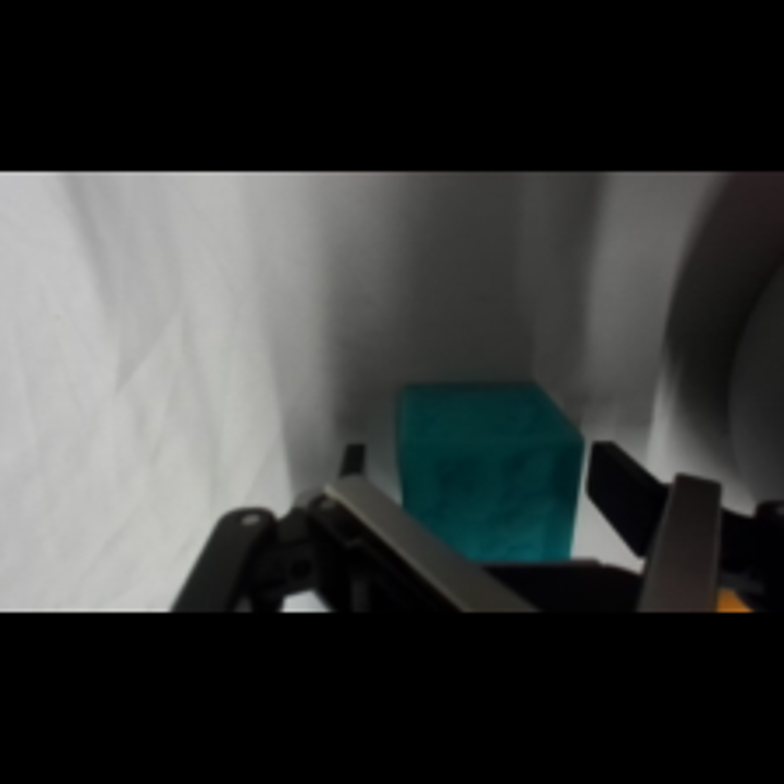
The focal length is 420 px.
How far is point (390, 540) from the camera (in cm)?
8.9
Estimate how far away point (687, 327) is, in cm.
16.3
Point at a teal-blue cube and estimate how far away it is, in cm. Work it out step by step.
Position in the image: (495, 470)
Endpoints: (400, 474), (579, 474)
Apparent size = 579 - 400 = 179 px
True size ~ 5.6 cm
Distance from the camera = focal length * true size / apparent size = 420 * 5.6 / 179 = 13.1 cm
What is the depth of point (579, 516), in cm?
19.1
